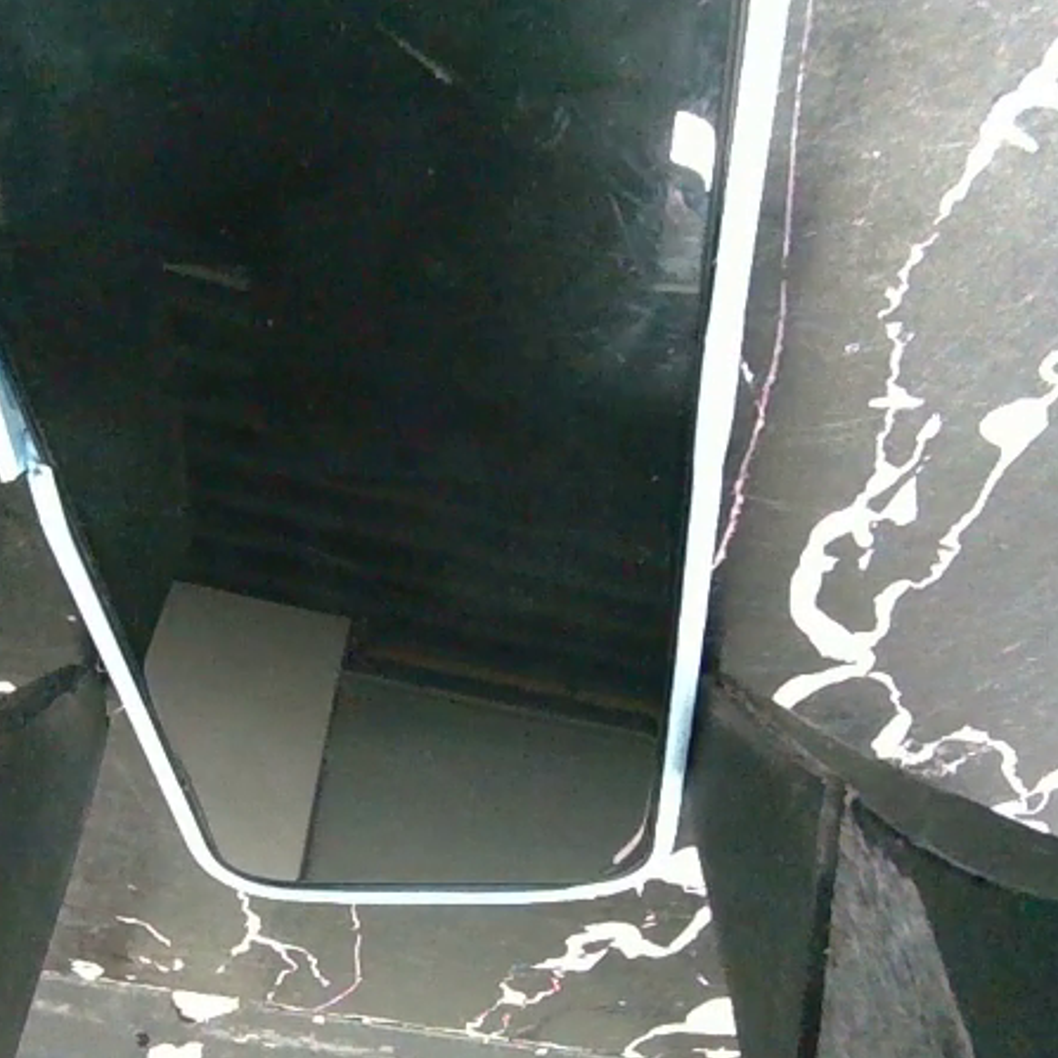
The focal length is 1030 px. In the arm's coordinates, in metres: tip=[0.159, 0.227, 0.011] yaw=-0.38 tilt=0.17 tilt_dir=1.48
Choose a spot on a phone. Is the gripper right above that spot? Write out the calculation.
Phone: at (382, 349)
Spot straight below the gripper: (385, 692)
Offset right in the picture ≈ 0.002 m
Offset up in the picture ≈ 0.056 m
Picture right, in the arm's axes = (cos(yaw), sin(yaw)) = (cos(-0.38), sin(-0.38)) = (0.929, -0.371)
Picture up, in the arm's axes = (-sin(yaw), cos(yaw)) = (0.371, 0.929)
Move = offset right × picture right + offset up × picture up = 0.002 × (0.929, -0.371) + 0.056 × (0.371, 0.929) = (0.023, 0.051) m
Target = tip + move = (0.159, 0.227) + (0.023, 0.051) = (0.182, 0.278) m
Distance to move = √(0.023² + 0.051²) = 0.056 m
Lined up (within 0.02 m)? 0.056 ≥ 0.02, so no
